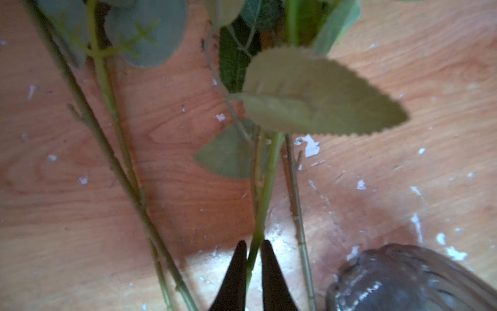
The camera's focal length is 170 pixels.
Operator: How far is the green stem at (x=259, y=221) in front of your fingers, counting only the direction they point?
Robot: About 0.3 inches along the axis.
